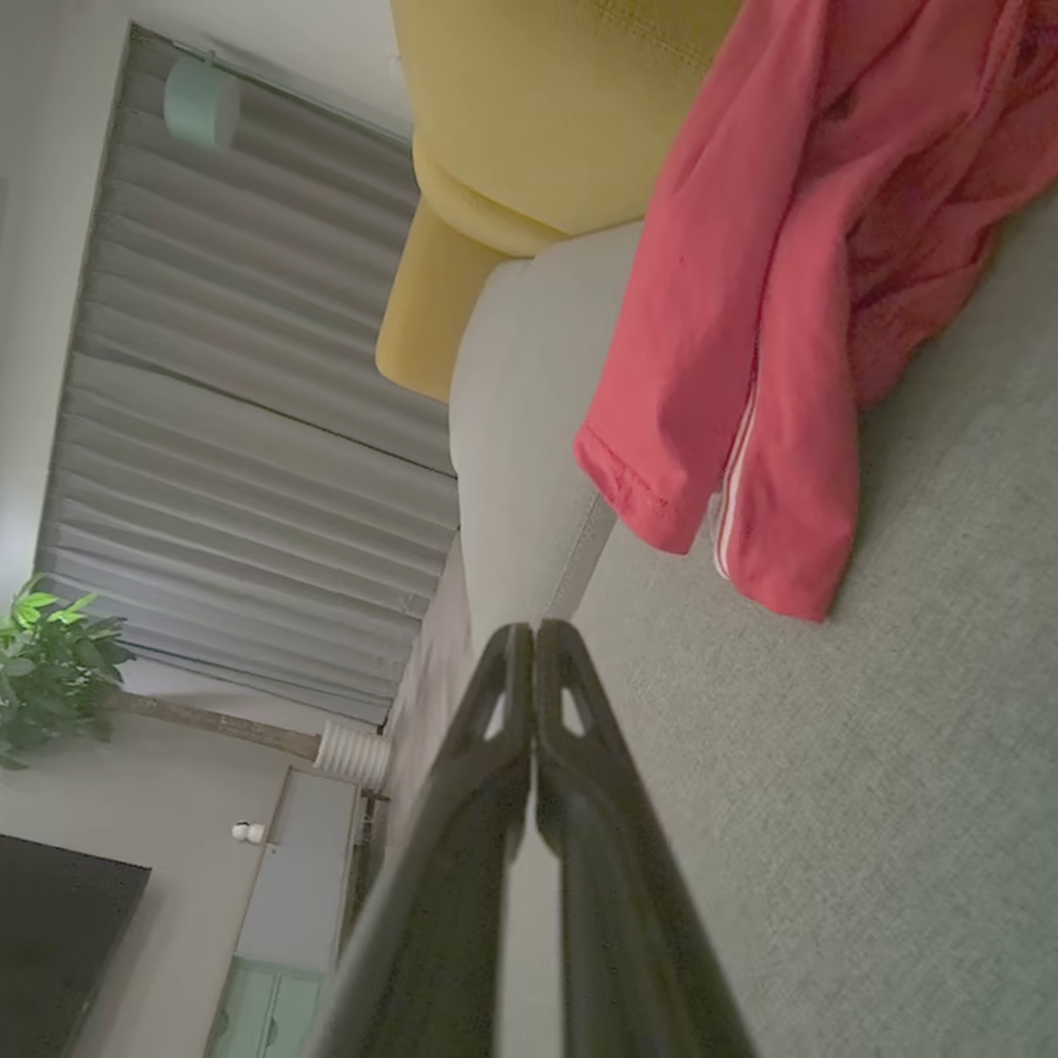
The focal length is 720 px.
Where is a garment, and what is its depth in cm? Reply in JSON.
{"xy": [804, 278], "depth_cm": 19.6}
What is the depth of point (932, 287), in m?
0.200
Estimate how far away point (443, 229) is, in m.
2.637
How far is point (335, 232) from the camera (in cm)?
345.9
